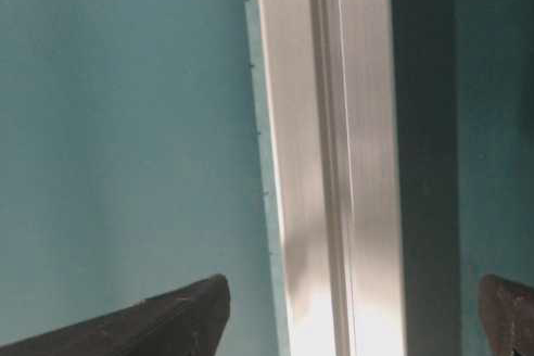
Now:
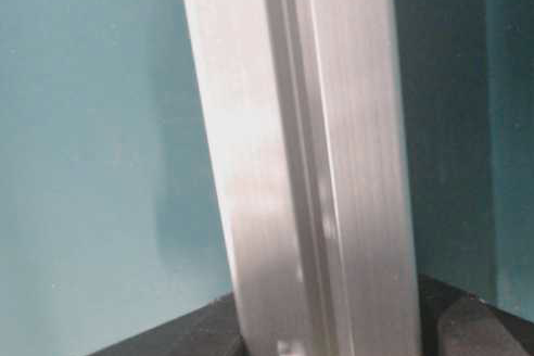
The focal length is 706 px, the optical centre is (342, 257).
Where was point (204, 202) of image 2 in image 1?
[248, 196]
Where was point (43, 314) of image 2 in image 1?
[118, 277]
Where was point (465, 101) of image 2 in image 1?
[440, 130]
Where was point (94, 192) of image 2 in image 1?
[167, 185]
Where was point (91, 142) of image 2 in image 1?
[168, 148]
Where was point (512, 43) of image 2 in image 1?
[475, 91]
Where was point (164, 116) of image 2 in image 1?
[223, 131]
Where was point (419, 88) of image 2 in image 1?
[408, 119]
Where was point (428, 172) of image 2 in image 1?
[412, 180]
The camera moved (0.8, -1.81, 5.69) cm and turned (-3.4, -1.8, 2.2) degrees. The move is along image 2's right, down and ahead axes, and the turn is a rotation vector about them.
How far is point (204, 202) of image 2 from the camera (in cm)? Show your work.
Match in image 1: (248, 196)
Lens distortion: small
Corrected for the turn = (248, 196) rotated by (3.4, 1.8, -2.2) degrees = (267, 157)
Parallax in x = 267 - 204 = 63 px
Pixels from centre = 267 - 342 = -75 px
Depth = (focal length × move right - pixels from centre × move ahead) / parallax = (706 × 0.8 - (-75) × 5.69) / 63 = (564.8 - (-426.75)) / 63 = 991.55 / 63 = 15.7 cm
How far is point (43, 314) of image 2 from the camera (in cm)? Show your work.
Match in image 1: (118, 277)
Lens distortion: small
Corrected for the turn = (118, 277) rotated by (3.4, 1.8, -2.2) degrees = (142, 243)
Parallax in x = 142 - 43 = 99 px
Pixels from centre = 142 - 342 = -200 px
Depth = (focal length × move right - pixels from centre × move ahead) / parallax = (706 × 0.8 - (-200) × 5.69) / 99 = (564.8 - (-1138)) / 99 = 1702.8 / 99 = 17.2 cm
